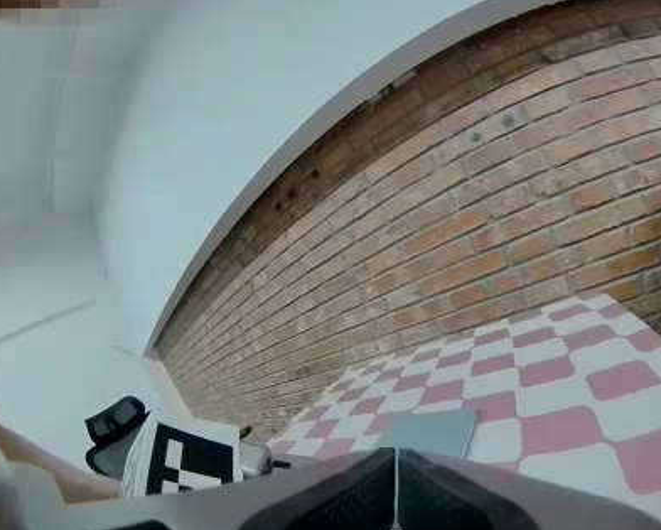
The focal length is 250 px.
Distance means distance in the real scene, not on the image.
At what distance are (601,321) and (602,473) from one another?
324 millimetres

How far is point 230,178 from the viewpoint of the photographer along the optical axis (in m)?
0.880

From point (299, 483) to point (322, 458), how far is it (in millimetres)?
394

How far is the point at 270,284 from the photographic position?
104.2 centimetres

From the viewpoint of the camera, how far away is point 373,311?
2.528ft

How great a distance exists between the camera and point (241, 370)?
133.4 cm

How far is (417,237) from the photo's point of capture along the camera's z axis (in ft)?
2.153

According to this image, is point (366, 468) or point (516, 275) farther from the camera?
point (516, 275)

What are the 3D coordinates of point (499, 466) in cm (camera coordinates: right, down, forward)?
(16.2, 19.9, 16.5)

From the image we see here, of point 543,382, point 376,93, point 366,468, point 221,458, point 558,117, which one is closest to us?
point 366,468

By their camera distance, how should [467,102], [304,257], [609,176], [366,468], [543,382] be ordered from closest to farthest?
1. [366,468]
2. [543,382]
3. [609,176]
4. [467,102]
5. [304,257]

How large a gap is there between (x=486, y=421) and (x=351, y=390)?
1.375 feet

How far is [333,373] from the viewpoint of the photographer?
36.29 inches

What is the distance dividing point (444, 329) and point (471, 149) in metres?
0.476

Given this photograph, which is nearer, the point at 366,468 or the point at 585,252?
the point at 366,468

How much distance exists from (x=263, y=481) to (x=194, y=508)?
24mm

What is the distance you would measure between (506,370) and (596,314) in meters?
0.221

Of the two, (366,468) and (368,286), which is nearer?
(366,468)

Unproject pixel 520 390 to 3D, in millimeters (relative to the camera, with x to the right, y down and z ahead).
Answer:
(259, 168, 259)

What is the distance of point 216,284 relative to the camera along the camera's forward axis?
51.10 inches

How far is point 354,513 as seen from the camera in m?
0.057

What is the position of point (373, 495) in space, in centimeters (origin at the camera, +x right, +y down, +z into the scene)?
(1.1, 8.0, 6.7)

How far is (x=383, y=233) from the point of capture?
2.349ft
